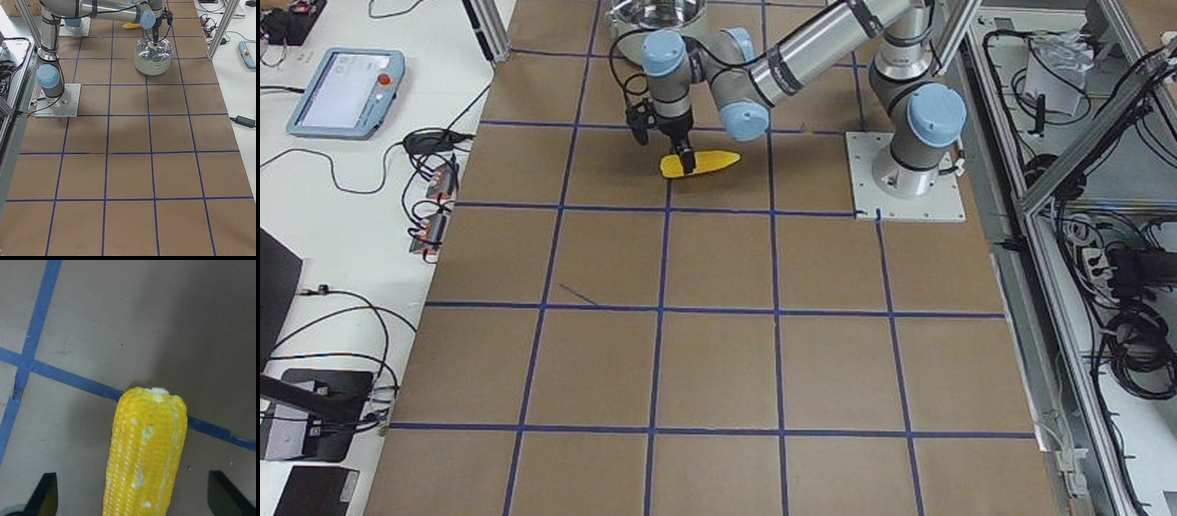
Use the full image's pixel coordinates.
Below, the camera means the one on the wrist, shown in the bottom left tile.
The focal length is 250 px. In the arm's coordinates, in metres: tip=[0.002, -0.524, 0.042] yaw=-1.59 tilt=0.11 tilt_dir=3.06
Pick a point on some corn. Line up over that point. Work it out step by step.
Corn: pixel (147, 452)
Spot straight below the gripper: (129, 474)
Gap right in the picture ≈ 0.011 m
Gap up in the picture ≈ 0.017 m
Picture right, in the arm's axes = (cos(yaw), sin(yaw)) = (cos(-1.59), sin(-1.59)) = (-0.019, -1.000)
Picture up, in the arm's axes = (-sin(yaw), cos(yaw)) = (1.000, -0.019)
Move = gap right × picture right + gap up × picture up = 0.011 × (-0.019, -1.000) + 0.017 × (1.000, -0.019) = (0.017, -0.011) m
New position = tip + move = (0.002, -0.524) + (0.017, -0.011) = (0.019, -0.535) m
Length of the move = √(0.017² + (-0.011)²) = 0.02025 m
Lined up already (within 0.02 m)? 0.02025 ≥ 0.02, so no
